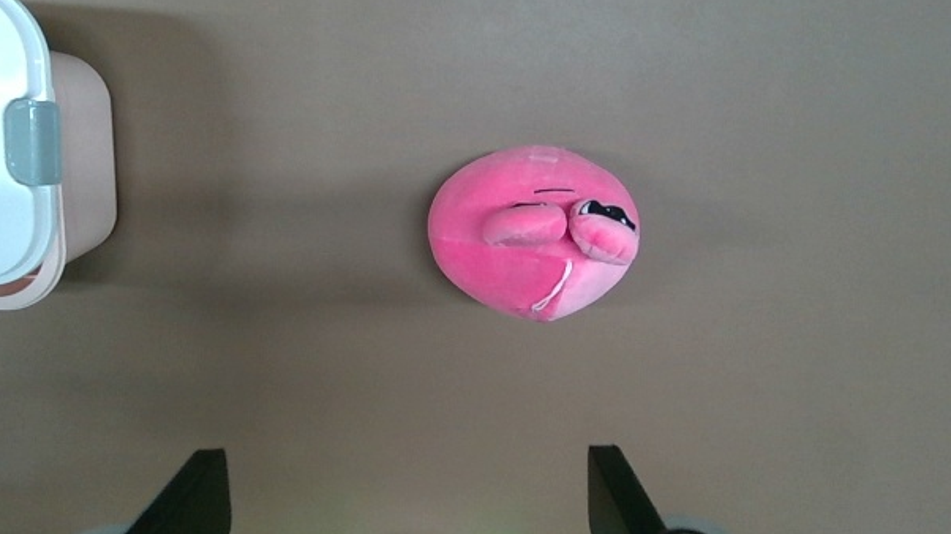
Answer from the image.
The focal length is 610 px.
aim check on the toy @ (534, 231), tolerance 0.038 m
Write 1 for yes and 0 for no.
0

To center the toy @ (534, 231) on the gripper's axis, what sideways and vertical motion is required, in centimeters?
7.4 cm right; 3.1 cm up

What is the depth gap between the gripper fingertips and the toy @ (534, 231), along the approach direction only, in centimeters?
27.6 cm

